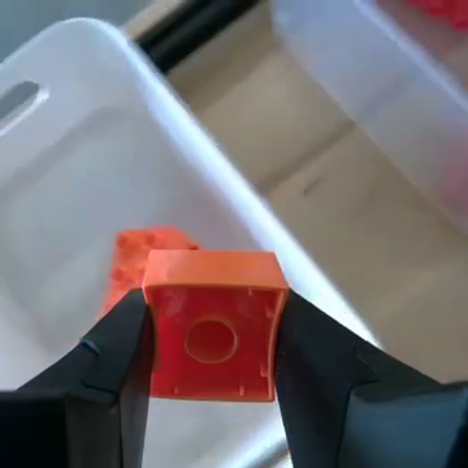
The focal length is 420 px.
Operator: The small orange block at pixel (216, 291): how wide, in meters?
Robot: 0.026 meters
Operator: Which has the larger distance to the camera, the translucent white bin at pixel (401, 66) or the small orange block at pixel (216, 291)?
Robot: the translucent white bin
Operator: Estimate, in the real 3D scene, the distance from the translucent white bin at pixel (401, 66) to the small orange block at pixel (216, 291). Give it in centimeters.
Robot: 13.5 centimeters
